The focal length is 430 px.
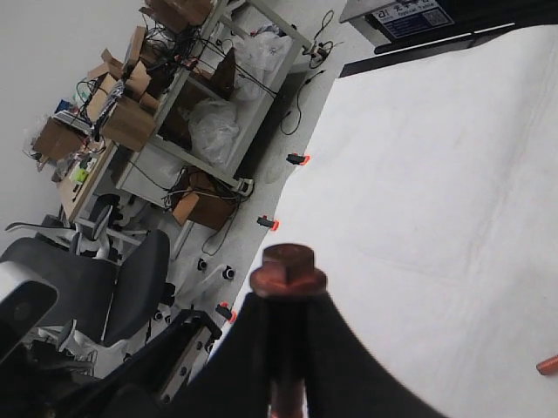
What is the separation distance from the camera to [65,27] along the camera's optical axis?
12.154 feet

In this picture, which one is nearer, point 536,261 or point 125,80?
point 536,261

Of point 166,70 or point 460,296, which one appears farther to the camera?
point 166,70

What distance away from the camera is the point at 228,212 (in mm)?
2681

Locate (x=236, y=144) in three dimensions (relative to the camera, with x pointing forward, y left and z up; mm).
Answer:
(2607, 285, 291)

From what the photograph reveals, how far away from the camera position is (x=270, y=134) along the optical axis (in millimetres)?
2753

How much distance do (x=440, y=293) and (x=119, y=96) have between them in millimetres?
2065

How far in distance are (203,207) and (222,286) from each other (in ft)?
1.60

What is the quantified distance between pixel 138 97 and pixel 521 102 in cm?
216.0

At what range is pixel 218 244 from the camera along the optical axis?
2.67m

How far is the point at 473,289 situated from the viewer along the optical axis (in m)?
0.41

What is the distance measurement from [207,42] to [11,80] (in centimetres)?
214.3

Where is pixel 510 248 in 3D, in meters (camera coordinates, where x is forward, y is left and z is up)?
(0.399, -0.210, -0.053)

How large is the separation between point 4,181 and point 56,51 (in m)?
1.18

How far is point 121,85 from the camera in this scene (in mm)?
2229

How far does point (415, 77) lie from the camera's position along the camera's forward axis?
620 millimetres

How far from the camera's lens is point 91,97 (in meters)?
2.81

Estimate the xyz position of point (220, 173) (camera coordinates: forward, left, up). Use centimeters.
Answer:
(257.5, 38.1, 10.8)

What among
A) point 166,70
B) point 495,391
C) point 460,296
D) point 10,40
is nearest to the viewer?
point 495,391

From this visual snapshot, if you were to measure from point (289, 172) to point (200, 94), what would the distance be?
1007mm

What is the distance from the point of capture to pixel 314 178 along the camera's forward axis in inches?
27.91

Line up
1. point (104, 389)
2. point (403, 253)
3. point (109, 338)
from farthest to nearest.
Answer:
point (109, 338) > point (403, 253) > point (104, 389)

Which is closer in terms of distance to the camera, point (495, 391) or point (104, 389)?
point (104, 389)
